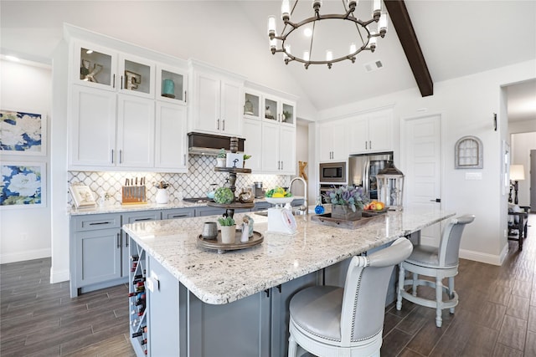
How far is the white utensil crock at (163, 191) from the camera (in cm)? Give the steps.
Edge pixels: (162, 180), (162, 204)
True span ≈ 32.6 cm
Span in the image = 204 - 180 = 24 px
Focal length ≈ 250 px
Distance from the camera = focal length × true span / span in the image = 250 × 32.6 / 24 = 339.6 cm
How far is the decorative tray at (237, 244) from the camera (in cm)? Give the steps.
Edge pixels: (197, 243), (264, 238)
True span ≈ 32.9 cm
Span in the image = √((264 - 197)² + (243 - 238)²) = 67 px
Distance from the camera = focal length × true span / span in the image = 250 × 32.9 / 67 = 122.8 cm
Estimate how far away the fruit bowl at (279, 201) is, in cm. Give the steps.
Edge pixels: (265, 199), (293, 199)
True span ≈ 19.7 cm
Span in the image = 293 - 265 = 28 px
Distance from the camera = focal length × true span / span in the image = 250 × 19.7 / 28 = 175.9 cm
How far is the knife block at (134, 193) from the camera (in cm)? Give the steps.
Edge pixels: (121, 194), (146, 194)
True span ≈ 31.8 cm
Span in the image = 146 - 121 = 25 px
Distance from the camera = focal length × true span / span in the image = 250 × 31.8 / 25 = 318.0 cm
